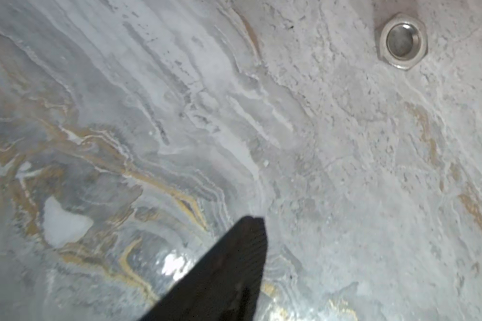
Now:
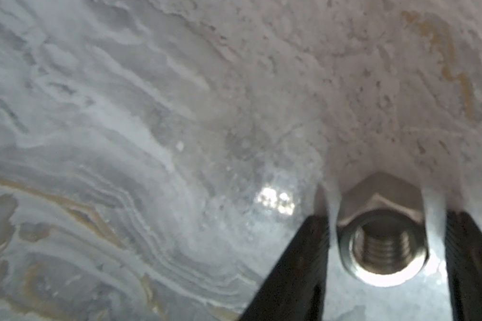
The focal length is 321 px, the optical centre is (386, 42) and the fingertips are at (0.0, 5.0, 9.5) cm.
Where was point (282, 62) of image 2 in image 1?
[338, 120]
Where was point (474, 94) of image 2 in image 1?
[436, 150]
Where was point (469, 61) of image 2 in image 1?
[435, 132]
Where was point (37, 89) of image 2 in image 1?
[185, 118]
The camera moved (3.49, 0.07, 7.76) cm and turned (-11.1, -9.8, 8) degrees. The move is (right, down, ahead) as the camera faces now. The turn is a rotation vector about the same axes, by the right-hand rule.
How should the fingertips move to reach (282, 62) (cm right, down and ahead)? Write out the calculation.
In image 1: (338, 120)
Lens distortion: small
Corrected for the turn = (338, 120) rotated by (11.1, 9.8, -8) degrees = (400, 58)
Shift in x = 400 - 282 = 118 px
Pixels from centre = 400 - 386 = 14 px
Depth = (focal length × move right - pixels from centre × move ahead) / shift = (321 × 3.49 - 14 × 7.76) / 118 = (1120.29 - 108.64) / 118 = 1011.65 / 118 = 8.6 cm
Right of the camera = (x - centre x) × depth / focal length = (282 - 386) × 8.6 / 321 = -2.8 cm
Down from the camera = (y - centre y) × depth / focal length = (62 - 42) × 8.6 / 321 = 0.5 cm
Offset = (right, down, depth) - fingertips = (-2.8, 0.5, 8.6) - (0.0, 5.0, 9.5) = (-2.8, -4.5, -0.9) cm
Between the fingers? no
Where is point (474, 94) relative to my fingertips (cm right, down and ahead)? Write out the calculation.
In image 1: (436, 150)
Lens distortion: small
Corrected for the turn = (436, 150) rotated by (11.1, 9.8, -8) degrees = (501, 76)
Shift in x = 501 - 474 = 27 px
Pixels from centre = 501 - 386 = 115 px
Depth = (focal length × move right - pixels from centre × move ahead) / shift = (321 × 3.49 - 115 × 7.76) / 27 = (1120.29 - 892.4) / 27 = 227.89 / 27 = 8.4 cm
Right of the camera = (x - centre x) × depth / focal length = (474 - 386) × 8.4 / 321 = 2.3 cm
Down from the camera = (y - centre y) × depth / focal length = (94 - 42) × 8.4 / 321 = 1.4 cm
Offset = (right, down, depth) - fingertips = (2.3, 1.4, 8.4) - (0.0, 5.0, 9.5) = (2.3, -3.6, -1.1) cm
Between the fingers? no
